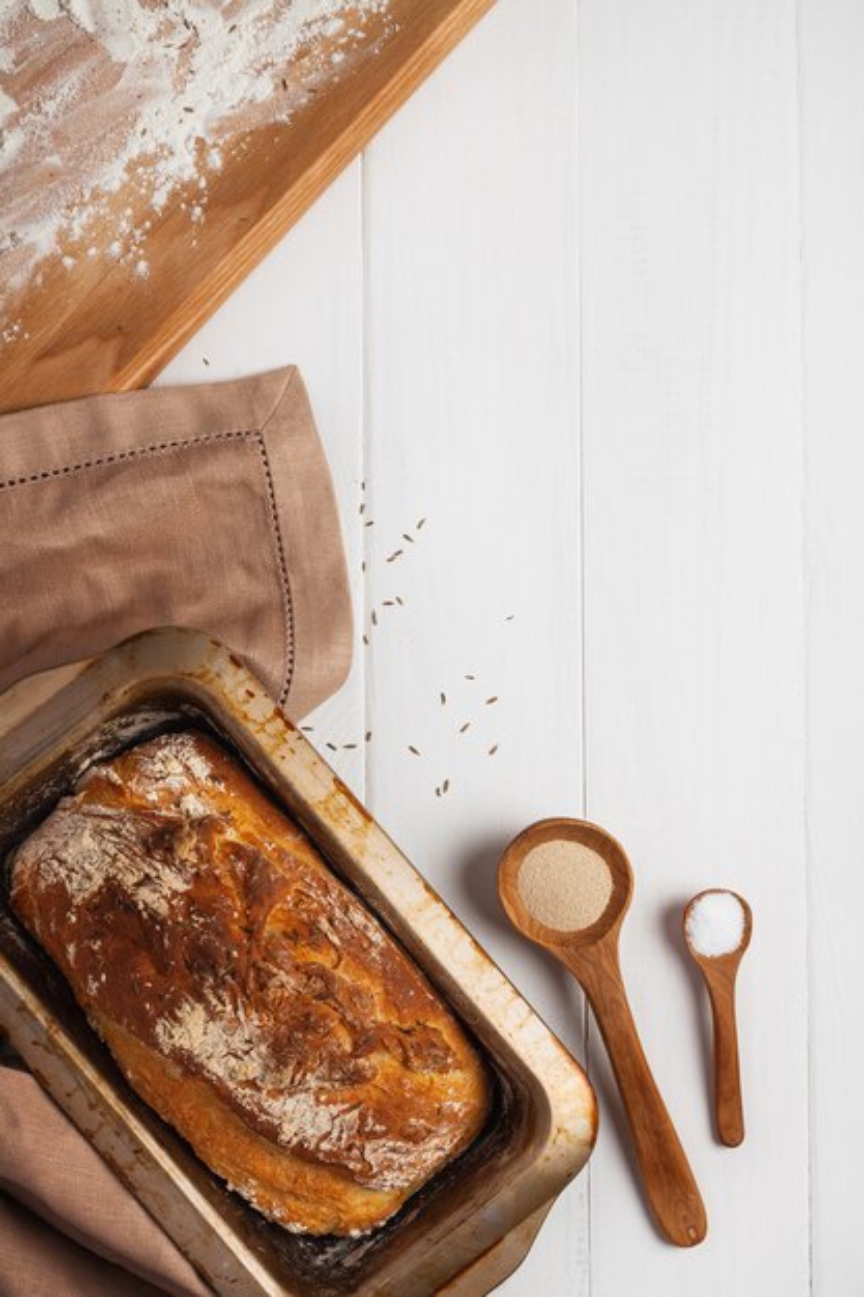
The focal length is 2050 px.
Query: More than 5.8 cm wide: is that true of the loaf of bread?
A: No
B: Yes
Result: B
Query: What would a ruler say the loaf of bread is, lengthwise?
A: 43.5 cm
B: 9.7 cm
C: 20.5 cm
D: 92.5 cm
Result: C
